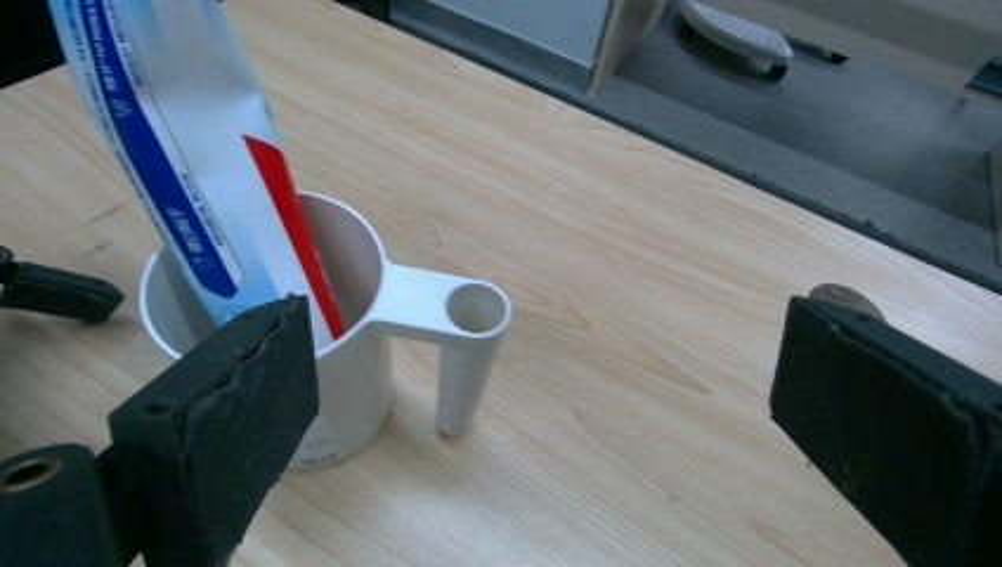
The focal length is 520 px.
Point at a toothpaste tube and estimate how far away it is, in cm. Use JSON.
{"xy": [164, 79], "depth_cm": 13.5}
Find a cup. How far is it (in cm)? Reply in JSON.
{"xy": [405, 301], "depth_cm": 16.2}
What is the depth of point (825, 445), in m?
0.078
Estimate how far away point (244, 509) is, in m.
0.068
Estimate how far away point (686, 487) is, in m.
0.237
